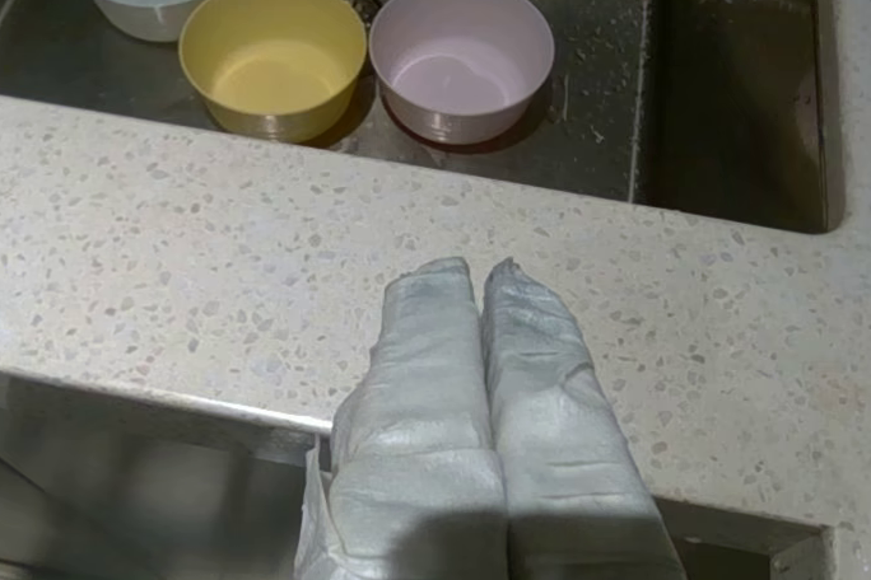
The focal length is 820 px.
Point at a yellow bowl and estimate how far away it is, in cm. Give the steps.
Position in the image: (274, 42)
Edges: (179, 42), (359, 72)
Span in the image = √((359 − 179)² + (72 − 42)²) = 182 px
Real span ≈ 10.9 cm
Distance from the camera = focal length × real span ÷ span in the image = 820 × 10.9 ÷ 182 = 49.1 cm
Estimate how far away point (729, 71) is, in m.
0.394
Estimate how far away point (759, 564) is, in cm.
23.4
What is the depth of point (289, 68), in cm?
51.8
